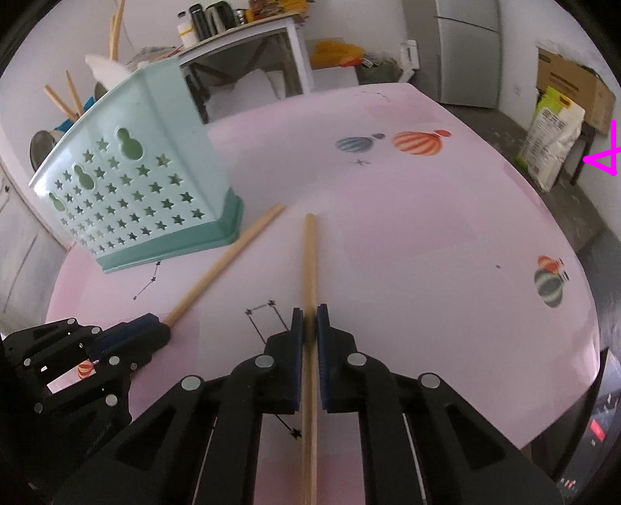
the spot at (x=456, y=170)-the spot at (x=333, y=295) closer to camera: the spot at (x=333, y=295)
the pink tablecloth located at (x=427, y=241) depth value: 14.7 centimeters
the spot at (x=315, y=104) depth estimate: 35.2 centimeters
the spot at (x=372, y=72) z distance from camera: 137.9 centimeters
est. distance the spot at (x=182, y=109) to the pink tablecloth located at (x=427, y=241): 18.5 centimeters
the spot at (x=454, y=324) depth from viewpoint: 11.0 centimeters
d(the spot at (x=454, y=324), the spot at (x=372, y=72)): 196.7 centimeters
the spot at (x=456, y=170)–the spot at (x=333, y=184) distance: 12.2 centimeters
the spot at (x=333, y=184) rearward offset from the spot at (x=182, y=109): 8.3 centimeters
